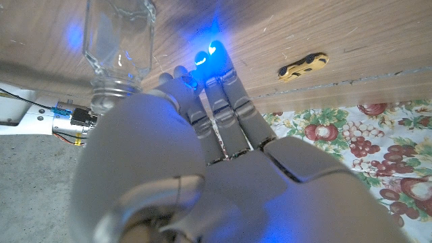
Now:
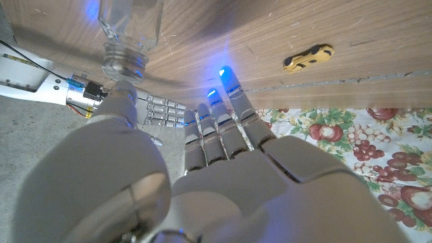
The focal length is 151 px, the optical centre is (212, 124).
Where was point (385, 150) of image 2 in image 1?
[380, 144]
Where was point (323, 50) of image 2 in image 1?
[318, 58]
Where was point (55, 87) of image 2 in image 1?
[38, 118]
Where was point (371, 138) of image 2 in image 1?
[366, 133]
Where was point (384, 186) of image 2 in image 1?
[384, 180]
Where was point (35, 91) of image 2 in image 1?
[17, 124]
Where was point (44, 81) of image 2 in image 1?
[27, 113]
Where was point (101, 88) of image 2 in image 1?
[90, 112]
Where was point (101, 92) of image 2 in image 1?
[90, 117]
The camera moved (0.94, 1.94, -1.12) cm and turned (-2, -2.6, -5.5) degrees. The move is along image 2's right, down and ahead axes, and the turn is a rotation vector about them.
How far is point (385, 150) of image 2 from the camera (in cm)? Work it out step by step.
In image 1: (380, 144)
Lens distortion: small
Corrected for the turn = (380, 144) rotated by (2, 2.6, 5.5) degrees = (392, 157)
Shift in x = 392 − 385 = 7 px, too small to triangulate
Depth by eye ≈ 43.3 cm
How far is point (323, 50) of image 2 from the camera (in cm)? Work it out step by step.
In image 1: (318, 58)
Lens distortion: small, but non-square pixels can throw off triangulation
Depth by eye ≈ 21.1 cm
